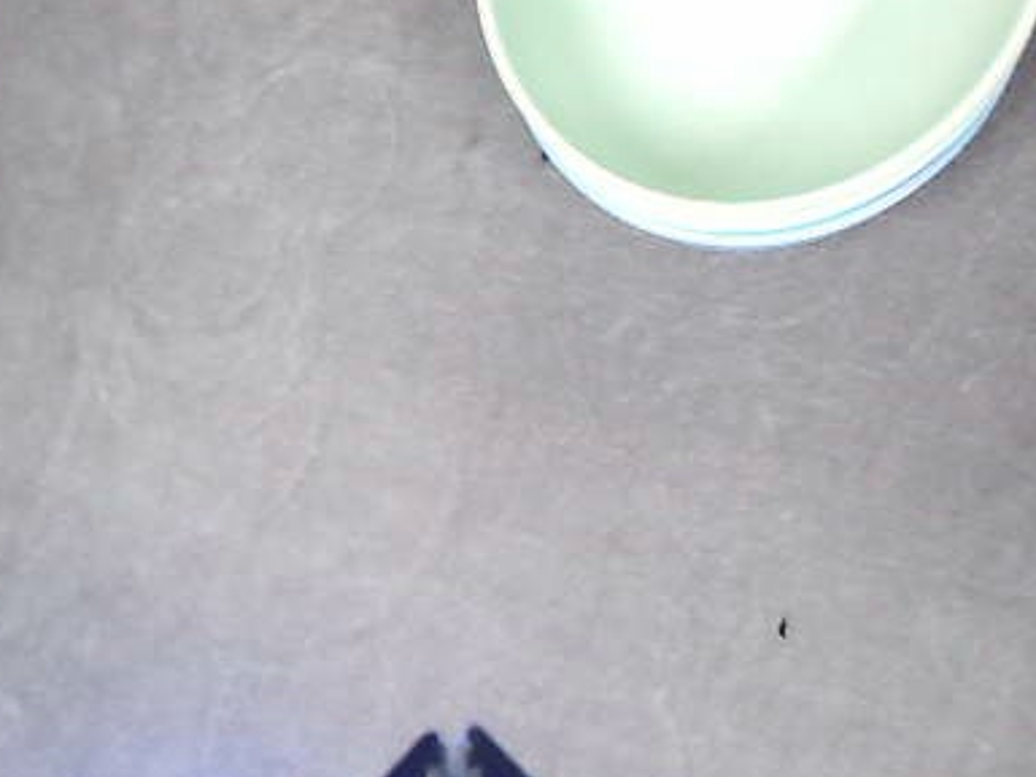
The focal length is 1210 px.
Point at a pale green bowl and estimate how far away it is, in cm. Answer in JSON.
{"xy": [737, 60], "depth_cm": 37.0}
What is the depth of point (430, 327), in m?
0.394
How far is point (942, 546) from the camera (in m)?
0.355
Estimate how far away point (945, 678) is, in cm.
35.2
